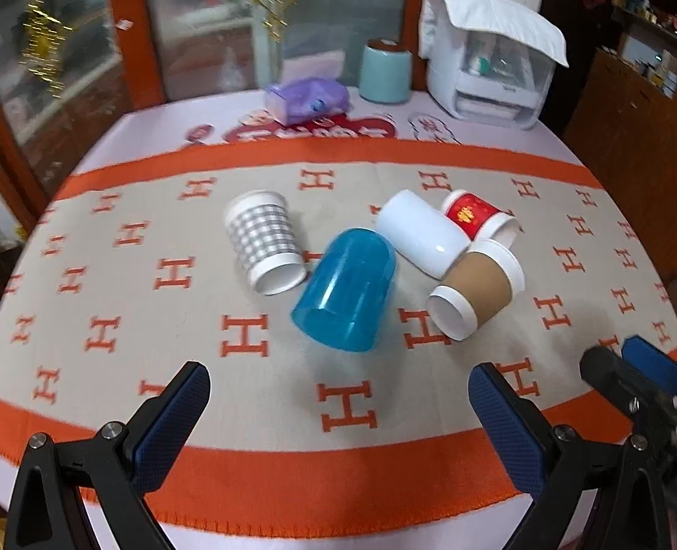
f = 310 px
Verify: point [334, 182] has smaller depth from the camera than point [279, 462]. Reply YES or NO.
NO
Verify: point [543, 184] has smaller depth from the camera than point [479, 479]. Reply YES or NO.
NO
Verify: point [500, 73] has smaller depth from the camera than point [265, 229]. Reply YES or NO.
NO
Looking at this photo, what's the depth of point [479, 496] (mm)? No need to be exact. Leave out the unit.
195
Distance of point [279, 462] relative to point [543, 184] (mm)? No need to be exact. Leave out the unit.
578
